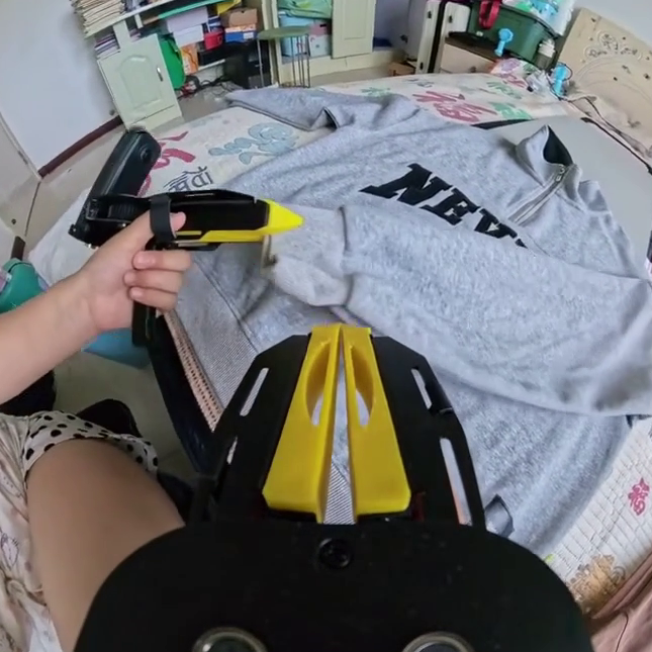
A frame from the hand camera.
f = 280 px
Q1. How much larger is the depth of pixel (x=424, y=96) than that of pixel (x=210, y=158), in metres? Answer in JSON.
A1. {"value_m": 0.227}

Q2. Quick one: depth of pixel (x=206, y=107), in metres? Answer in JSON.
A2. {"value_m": 2.277}

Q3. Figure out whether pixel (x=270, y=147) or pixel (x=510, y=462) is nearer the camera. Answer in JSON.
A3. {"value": "pixel (x=510, y=462)"}

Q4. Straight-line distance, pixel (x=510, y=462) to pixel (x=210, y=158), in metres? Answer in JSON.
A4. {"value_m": 0.892}

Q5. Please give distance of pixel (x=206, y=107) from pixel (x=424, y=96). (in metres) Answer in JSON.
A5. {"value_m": 2.523}

